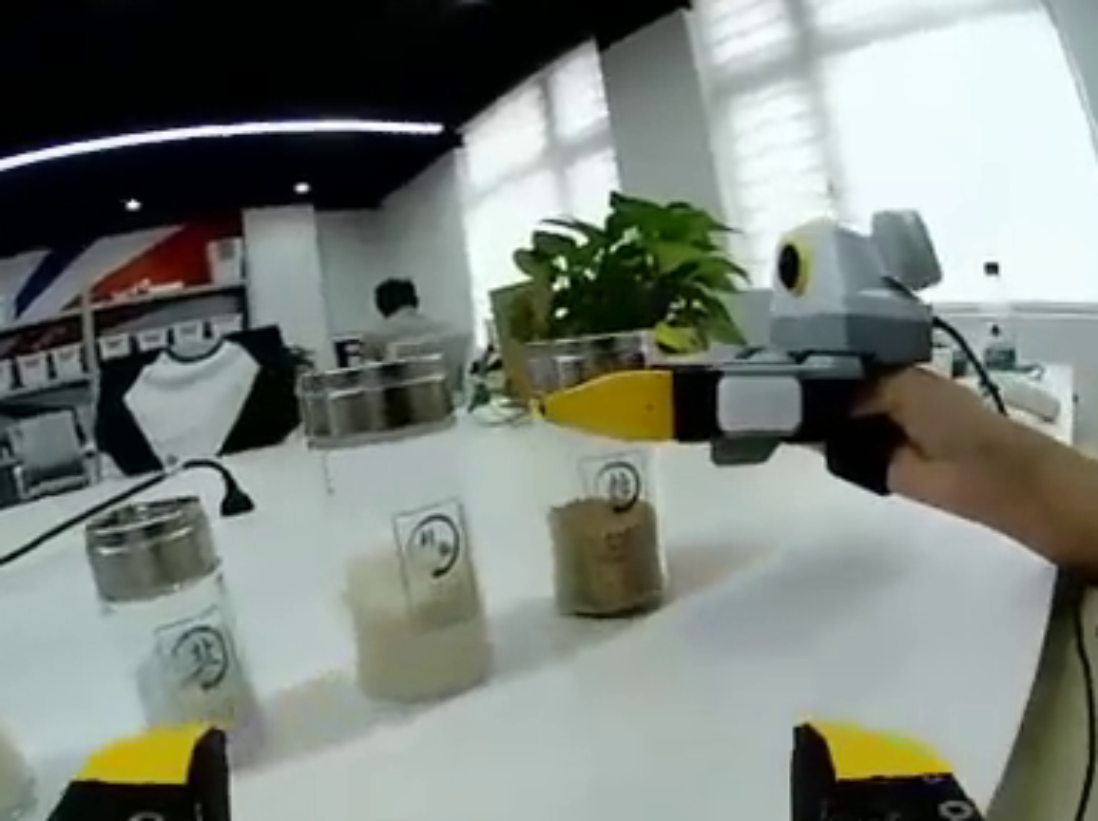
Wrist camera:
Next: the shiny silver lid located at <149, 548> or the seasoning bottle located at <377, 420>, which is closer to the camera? The shiny silver lid
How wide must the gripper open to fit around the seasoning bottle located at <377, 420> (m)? 0.045 m
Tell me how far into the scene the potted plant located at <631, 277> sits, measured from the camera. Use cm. 86.8 cm
